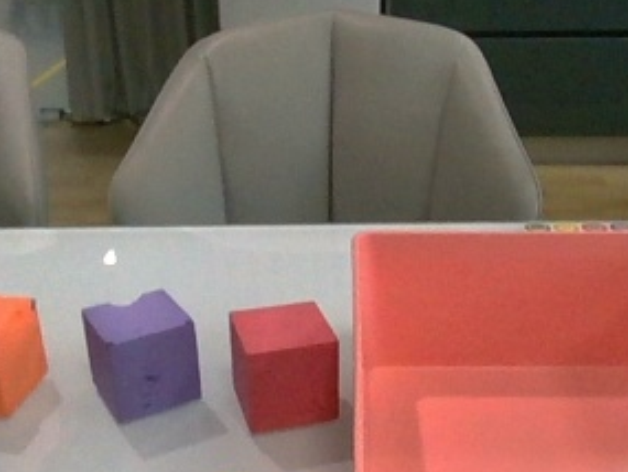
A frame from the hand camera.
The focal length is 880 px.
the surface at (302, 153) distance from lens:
110 centimetres
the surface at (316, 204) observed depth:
111 centimetres
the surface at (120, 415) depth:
57 centimetres
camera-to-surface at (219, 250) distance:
84 centimetres
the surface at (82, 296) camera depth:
75 centimetres
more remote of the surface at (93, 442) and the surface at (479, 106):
the surface at (479, 106)
